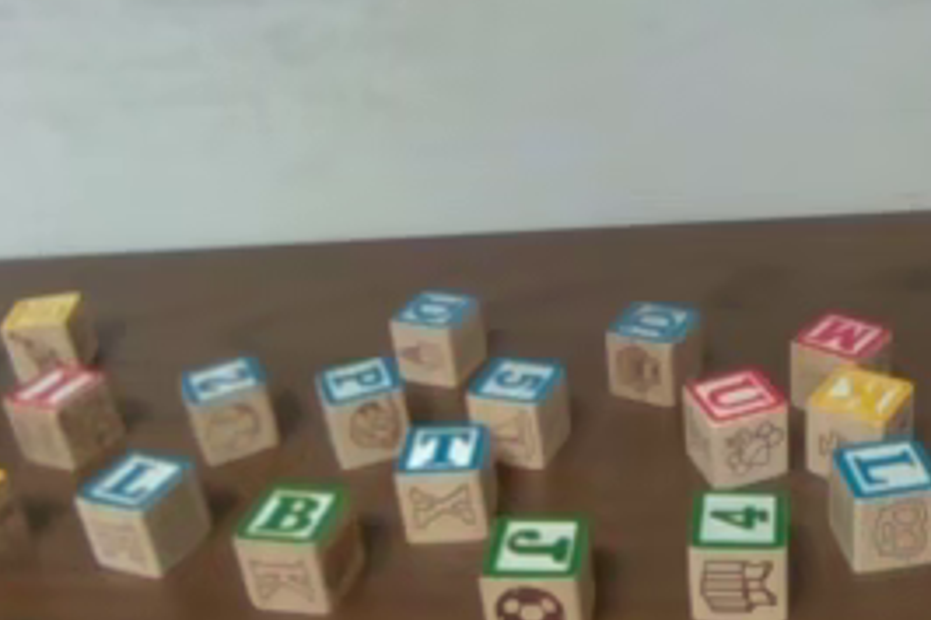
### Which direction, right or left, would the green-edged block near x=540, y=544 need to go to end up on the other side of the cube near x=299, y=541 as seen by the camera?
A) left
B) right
A) left

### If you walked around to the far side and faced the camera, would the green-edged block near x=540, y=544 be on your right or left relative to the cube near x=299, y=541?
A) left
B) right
A) left

